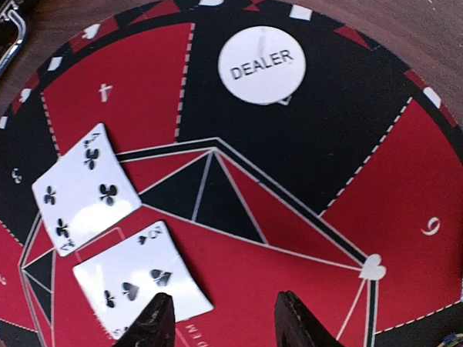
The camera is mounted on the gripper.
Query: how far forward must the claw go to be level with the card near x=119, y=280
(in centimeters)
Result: Still 4.4 centimeters.
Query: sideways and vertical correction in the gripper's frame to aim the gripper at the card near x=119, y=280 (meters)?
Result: Move the gripper 0.065 meters to the left and 0.039 meters down.
